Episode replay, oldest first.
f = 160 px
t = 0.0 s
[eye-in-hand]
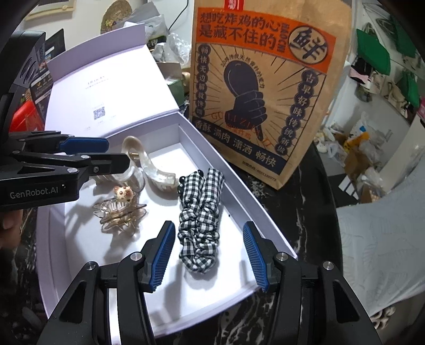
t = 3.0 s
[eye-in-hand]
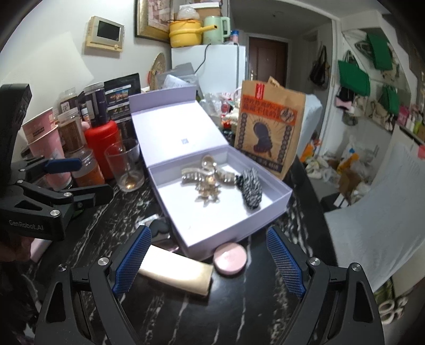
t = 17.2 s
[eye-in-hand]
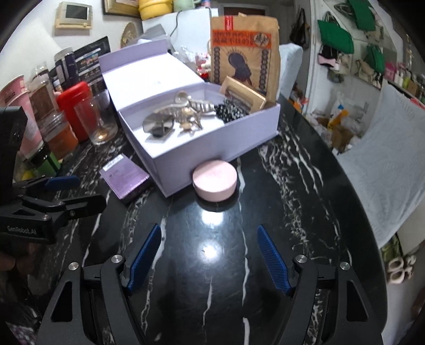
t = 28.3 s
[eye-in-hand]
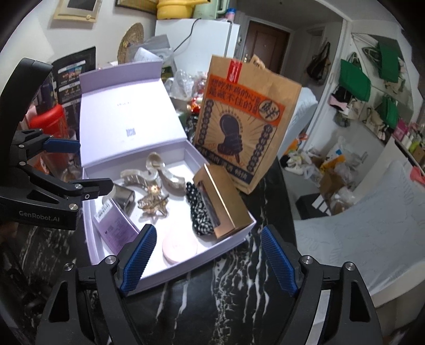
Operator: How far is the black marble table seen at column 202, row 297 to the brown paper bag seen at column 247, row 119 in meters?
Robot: 0.277 m
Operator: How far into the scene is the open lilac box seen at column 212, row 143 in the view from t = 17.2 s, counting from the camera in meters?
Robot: 0.191 m
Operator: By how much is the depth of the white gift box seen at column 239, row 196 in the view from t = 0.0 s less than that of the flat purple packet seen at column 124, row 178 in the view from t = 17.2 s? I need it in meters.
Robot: 0.050 m
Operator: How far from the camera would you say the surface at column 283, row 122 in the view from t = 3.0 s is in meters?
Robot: 0.323 m
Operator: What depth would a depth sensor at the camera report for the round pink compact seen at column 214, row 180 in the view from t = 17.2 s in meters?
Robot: 0.176 m
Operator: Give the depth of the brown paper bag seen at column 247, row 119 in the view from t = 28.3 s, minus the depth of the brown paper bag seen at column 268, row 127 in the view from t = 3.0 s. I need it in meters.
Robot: -0.105 m
